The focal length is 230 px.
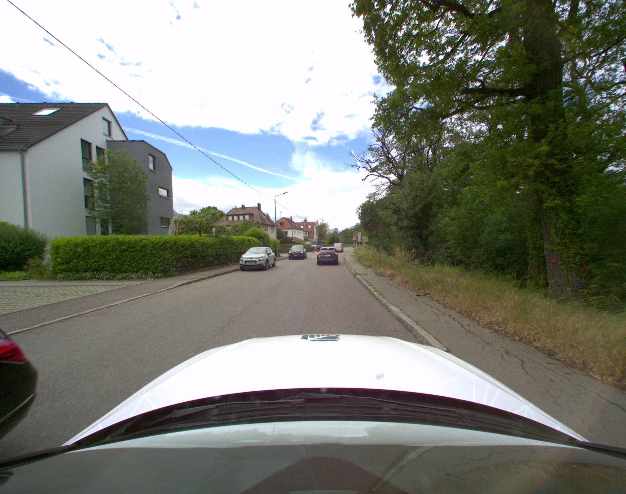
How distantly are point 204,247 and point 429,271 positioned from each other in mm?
12042

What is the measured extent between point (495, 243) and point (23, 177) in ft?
91.0

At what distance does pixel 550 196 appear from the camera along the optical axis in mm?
6884

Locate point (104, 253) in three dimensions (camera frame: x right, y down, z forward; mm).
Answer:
(-9009, 348, 9897)

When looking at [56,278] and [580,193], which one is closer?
[580,193]

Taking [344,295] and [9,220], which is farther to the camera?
[9,220]

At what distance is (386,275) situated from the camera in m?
10.6

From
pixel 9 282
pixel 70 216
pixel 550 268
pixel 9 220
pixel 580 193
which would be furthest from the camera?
pixel 70 216

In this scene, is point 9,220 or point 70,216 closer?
point 9,220

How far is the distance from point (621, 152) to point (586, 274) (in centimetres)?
322

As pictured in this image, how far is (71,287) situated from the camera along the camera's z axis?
8.42 m

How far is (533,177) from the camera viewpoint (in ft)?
22.7

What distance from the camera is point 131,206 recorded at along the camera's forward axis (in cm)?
1738

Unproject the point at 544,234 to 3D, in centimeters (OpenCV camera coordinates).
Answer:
(700, -34, 724)

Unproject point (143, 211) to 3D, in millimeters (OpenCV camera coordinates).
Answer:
(-14938, -2918, 20161)

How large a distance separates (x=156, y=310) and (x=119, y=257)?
6224mm

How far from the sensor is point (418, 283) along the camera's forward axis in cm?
752

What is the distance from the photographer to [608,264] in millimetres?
5715

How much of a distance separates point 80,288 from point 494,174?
47.5ft

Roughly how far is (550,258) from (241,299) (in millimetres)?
9384

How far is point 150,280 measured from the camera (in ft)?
32.7

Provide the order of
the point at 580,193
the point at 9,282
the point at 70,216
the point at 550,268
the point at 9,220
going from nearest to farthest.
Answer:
the point at 580,193, the point at 550,268, the point at 9,282, the point at 9,220, the point at 70,216

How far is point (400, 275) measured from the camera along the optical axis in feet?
30.3
